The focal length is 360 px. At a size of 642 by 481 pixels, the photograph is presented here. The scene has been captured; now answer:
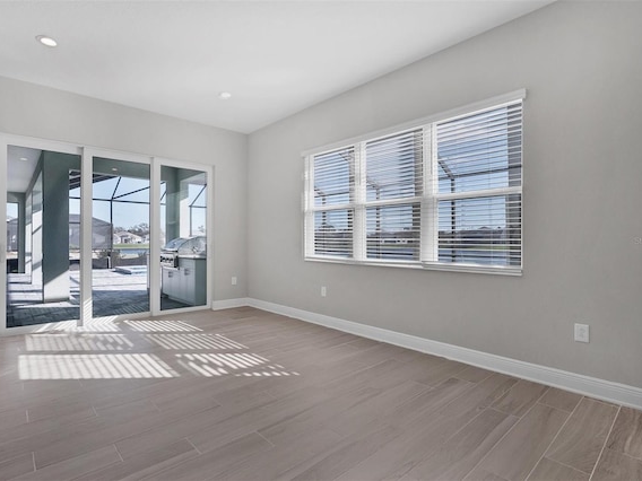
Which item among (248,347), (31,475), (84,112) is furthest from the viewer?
(84,112)

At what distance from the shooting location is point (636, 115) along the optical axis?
2.35 metres

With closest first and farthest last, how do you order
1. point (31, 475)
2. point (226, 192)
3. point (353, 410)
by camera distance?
point (31, 475)
point (353, 410)
point (226, 192)

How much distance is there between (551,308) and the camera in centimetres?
268

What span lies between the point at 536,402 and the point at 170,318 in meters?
4.16

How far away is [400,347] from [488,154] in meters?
1.95

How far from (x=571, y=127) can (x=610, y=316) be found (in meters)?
1.32

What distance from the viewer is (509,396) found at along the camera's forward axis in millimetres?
2472

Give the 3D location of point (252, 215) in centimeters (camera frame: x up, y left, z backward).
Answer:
(40, 109, -572)

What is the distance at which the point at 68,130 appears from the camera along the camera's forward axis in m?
4.20

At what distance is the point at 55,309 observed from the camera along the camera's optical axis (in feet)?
14.5

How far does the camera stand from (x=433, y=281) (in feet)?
11.1

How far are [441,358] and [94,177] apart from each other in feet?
14.7

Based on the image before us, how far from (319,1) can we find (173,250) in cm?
375

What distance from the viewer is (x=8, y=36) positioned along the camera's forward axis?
3.04 metres

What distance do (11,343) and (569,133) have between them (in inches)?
208

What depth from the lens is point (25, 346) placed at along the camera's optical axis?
11.5ft

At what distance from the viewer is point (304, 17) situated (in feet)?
9.35

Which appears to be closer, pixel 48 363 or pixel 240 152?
pixel 48 363

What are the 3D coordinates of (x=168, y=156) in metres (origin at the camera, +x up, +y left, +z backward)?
(1.18, 2.13, -5.03)

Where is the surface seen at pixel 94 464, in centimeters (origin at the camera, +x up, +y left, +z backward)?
(-105, 106, -167)

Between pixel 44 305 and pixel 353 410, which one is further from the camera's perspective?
pixel 44 305
